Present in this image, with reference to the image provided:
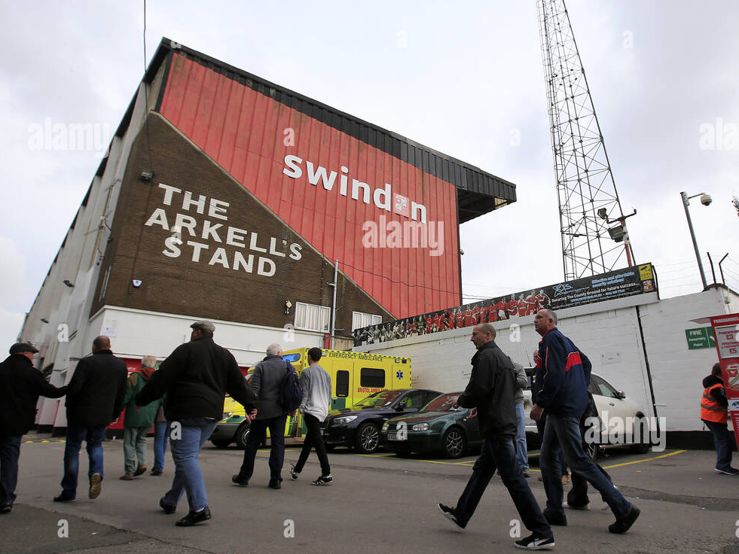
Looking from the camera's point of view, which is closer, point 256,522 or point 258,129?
point 256,522

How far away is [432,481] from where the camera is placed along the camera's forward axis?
266 inches

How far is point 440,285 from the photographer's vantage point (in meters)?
32.3

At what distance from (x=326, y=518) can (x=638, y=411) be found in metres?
7.88

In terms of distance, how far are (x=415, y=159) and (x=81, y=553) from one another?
33.4 m

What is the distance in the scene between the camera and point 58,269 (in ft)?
157

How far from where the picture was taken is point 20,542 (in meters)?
3.70

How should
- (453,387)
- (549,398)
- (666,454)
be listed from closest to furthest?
(549,398) → (666,454) → (453,387)

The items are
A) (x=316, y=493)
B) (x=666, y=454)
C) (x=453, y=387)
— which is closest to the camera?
(x=316, y=493)

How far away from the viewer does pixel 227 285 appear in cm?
2392

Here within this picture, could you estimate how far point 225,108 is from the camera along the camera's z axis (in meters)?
26.4

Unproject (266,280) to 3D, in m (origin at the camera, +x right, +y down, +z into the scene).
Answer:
(-5.23, 0.17, 25.25)

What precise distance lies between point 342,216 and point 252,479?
896 inches

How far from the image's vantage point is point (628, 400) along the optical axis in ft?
30.9

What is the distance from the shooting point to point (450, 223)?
113 feet

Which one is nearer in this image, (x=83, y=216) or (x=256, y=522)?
(x=256, y=522)

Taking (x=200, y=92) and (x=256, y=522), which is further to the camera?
(x=200, y=92)

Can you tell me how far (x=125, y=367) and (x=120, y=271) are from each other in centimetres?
1699

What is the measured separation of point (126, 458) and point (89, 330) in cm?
1753

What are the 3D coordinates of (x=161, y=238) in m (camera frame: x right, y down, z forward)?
(-9.30, -1.72, 22.51)

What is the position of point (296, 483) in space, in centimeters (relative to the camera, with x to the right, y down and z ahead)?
(-97, 279, 667)

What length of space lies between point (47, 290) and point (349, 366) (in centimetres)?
5066

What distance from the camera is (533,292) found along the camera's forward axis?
49.7 ft
